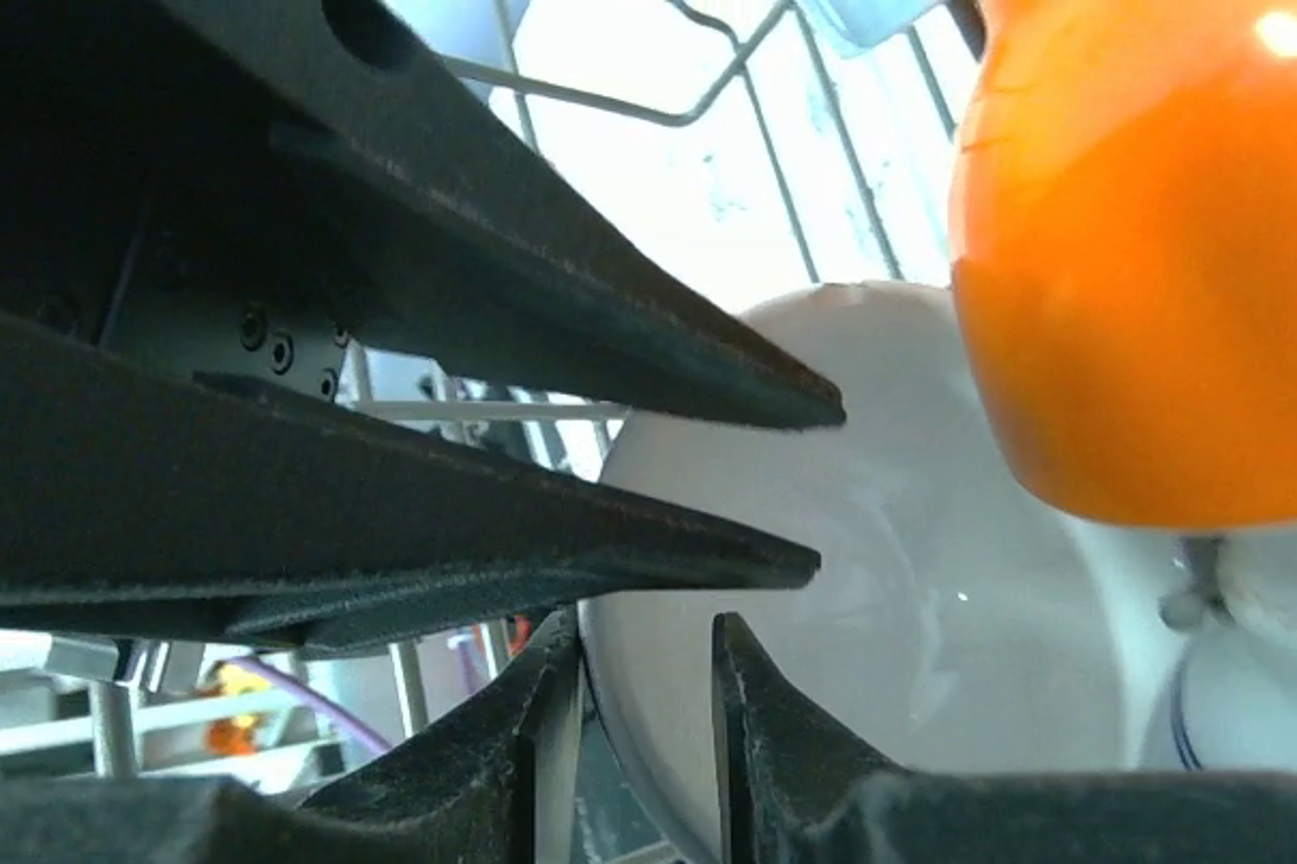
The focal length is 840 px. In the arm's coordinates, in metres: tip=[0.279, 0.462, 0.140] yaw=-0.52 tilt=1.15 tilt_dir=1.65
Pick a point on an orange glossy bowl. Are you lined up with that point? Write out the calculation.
Orange glossy bowl: pixel (1165, 181)
Going straight down, the gripper lands at: (827, 609)
Error right in the picture ≈ 0.086 m
Error up in the picture ≈ 0.053 m
Picture right, in the arm's axes = (cos(yaw), sin(yaw)) = (cos(-0.52), sin(-0.52)) = (0.868, -0.497)
Picture up, in the arm's axes = (-sin(yaw), cos(yaw)) = (0.497, 0.868)
Move = error right × picture right + error up × picture up = 0.086 × (0.868, -0.497) + 0.053 × (0.497, 0.868) = (0.101, 0.003) m
Goal = tip + move = (0.279, 0.462) + (0.101, 0.003) = (0.380, 0.465) m
Distance to move = √(0.101² + 0.003²) = 0.101 m
Lined up (within 0.02 m)? 0.101 ≥ 0.02, so no
